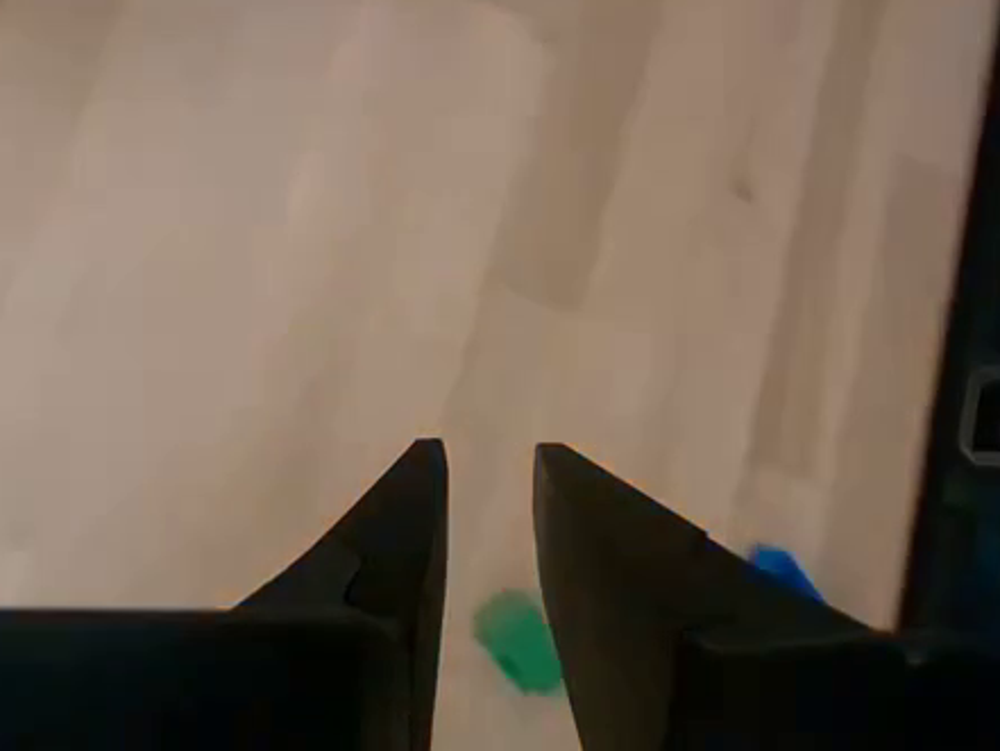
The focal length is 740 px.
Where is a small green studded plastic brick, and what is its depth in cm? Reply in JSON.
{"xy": [511, 627], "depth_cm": 30.8}
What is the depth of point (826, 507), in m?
0.34
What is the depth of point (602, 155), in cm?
34.7
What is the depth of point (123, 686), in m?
0.04
